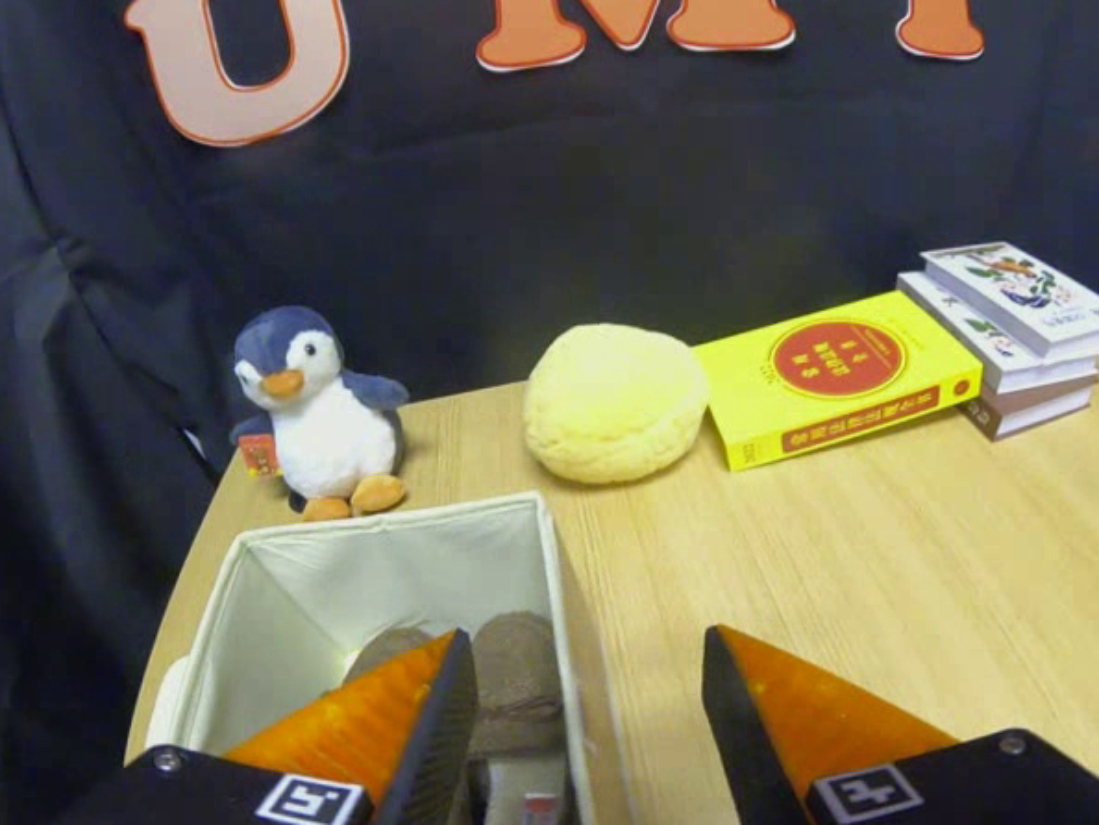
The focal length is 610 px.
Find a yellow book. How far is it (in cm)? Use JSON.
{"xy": [861, 365], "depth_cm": 53.8}
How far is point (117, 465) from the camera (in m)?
0.69
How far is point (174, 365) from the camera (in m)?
0.74
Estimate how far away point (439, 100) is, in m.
0.57
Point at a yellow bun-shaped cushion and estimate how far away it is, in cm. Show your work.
Position in the image: (615, 402)
Edge pixels: (526, 403), (705, 403)
Size in the image = 705 − 526 = 179 px
Physical size ≈ 14.9 cm
Depth = focal length × physical size ÷ size in the image = 610 × 14.9 ÷ 179 = 50.8 cm
